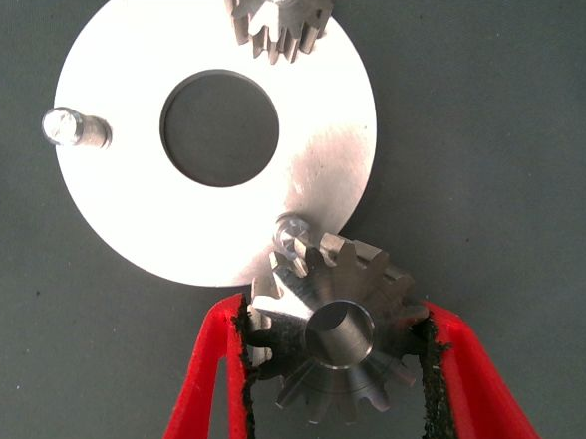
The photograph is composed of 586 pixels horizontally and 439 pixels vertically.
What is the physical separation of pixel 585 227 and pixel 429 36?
4.70 inches

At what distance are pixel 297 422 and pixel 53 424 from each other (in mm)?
110

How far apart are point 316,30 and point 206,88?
5.5 centimetres

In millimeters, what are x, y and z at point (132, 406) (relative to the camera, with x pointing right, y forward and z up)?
(-73, 174, -85)

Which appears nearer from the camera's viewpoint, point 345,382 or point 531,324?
point 345,382

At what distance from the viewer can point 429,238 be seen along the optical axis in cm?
18.1

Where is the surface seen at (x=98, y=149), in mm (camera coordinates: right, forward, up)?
(-80, 159, 29)

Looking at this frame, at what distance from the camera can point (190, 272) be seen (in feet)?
0.544

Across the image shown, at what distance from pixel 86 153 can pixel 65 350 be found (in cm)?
8.7

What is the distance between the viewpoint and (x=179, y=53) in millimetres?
159

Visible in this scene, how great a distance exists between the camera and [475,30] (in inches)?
6.98

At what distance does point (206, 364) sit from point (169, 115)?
12.2cm

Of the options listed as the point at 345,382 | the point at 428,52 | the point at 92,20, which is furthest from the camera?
the point at 428,52

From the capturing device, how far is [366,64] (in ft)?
0.567

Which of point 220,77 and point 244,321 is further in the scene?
point 220,77

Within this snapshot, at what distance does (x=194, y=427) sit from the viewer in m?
0.066

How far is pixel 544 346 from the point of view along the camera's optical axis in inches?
7.46

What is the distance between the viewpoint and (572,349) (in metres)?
0.191

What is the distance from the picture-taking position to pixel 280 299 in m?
0.085

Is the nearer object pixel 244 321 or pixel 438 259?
pixel 244 321

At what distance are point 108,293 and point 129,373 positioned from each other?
0.038m

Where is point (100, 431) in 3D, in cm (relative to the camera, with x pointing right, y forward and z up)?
(-8.7, 17.3, -9.6)

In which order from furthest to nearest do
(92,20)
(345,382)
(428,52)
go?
1. (428,52)
2. (92,20)
3. (345,382)
